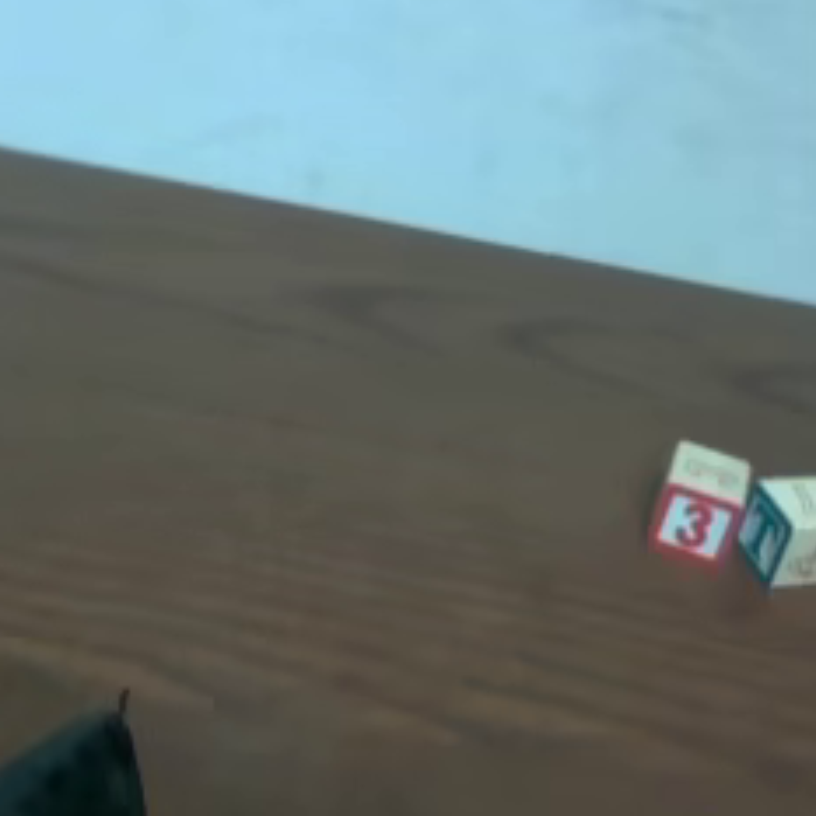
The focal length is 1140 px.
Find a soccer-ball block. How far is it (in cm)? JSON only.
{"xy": [803, 527], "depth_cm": 40.9}
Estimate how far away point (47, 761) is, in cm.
8.1
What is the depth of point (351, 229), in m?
0.605
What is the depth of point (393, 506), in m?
0.416
